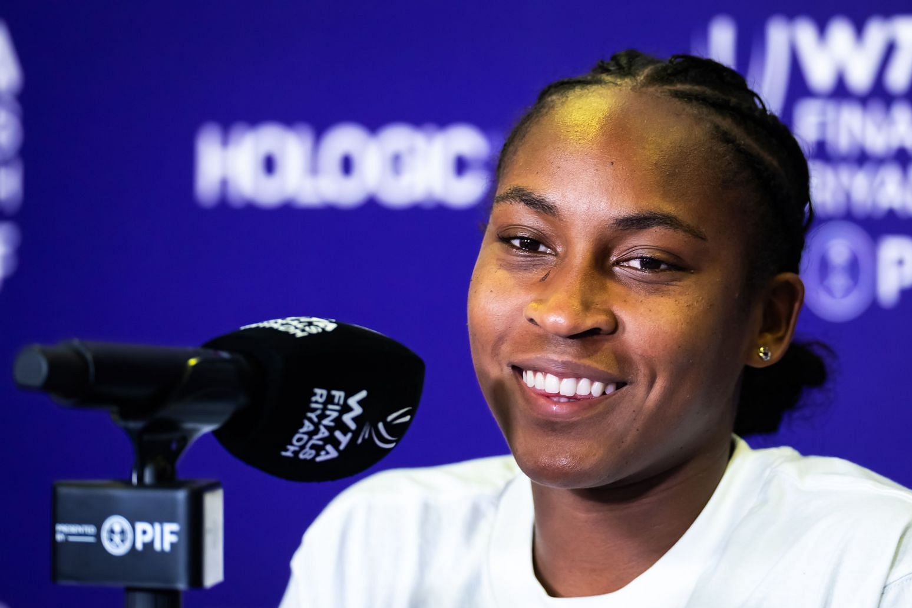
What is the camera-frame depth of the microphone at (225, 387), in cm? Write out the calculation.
Edge pixels: (12, 380), (424, 374)
Real span across the line of sight ≈ 17.8 cm
Apparent span = √((424 - 12)² + (380 - 374)²) = 412 px
Focal length ≈ 7910 px
Distance = focal length · real span / apparent span = 7910 · 17.8 / 412 = 341.7 cm
